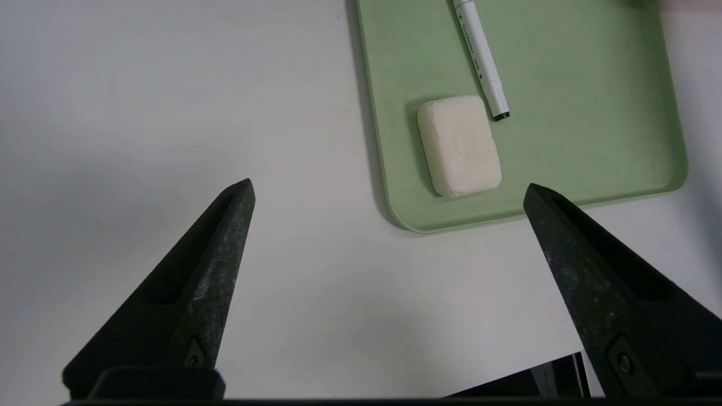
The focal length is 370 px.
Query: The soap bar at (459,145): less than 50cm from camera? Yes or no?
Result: yes
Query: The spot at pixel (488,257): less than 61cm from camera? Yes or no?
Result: yes
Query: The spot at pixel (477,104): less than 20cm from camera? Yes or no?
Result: no
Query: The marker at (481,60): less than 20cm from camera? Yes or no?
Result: no
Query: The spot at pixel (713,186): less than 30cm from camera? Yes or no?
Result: no
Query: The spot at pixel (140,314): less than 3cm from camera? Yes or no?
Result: no
